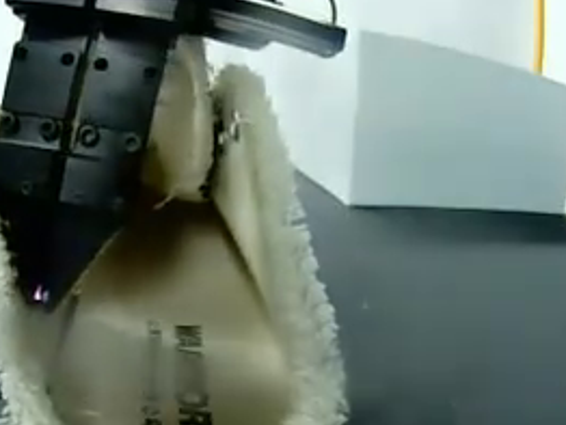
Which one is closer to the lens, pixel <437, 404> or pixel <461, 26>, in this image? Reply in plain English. Pixel <437, 404> is closer to the camera.
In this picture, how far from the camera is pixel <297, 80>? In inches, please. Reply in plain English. Approximately 18.2 in.
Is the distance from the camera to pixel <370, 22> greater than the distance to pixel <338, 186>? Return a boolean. true
